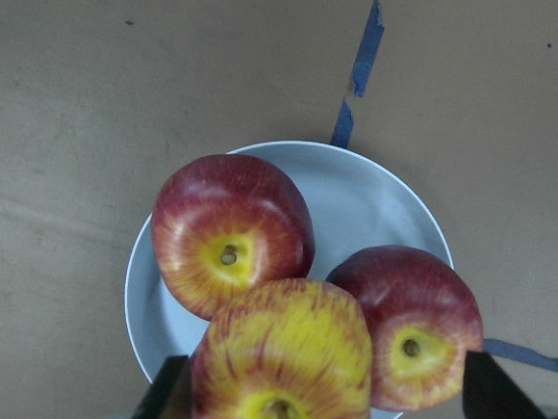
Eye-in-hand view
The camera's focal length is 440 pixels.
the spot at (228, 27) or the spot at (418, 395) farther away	The spot at (228, 27).
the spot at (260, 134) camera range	25 cm.
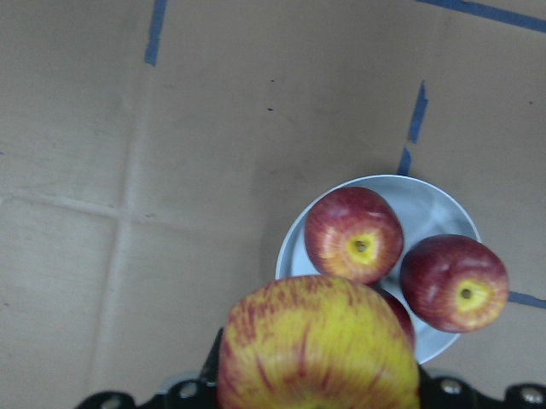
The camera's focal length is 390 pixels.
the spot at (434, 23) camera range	33 cm.
